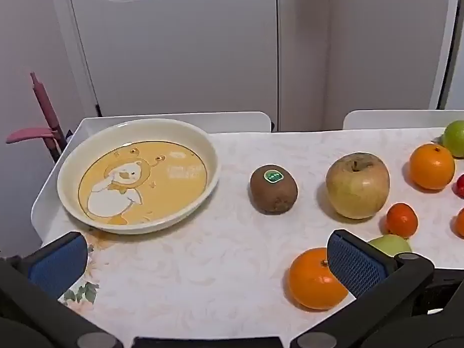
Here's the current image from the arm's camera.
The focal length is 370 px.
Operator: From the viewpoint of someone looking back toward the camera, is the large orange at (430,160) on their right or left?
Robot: left
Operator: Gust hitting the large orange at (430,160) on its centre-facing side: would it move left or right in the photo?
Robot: right
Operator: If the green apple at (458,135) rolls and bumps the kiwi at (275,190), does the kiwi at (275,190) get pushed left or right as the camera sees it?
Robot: left
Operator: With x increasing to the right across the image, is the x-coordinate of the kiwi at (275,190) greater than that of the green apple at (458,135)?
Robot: no
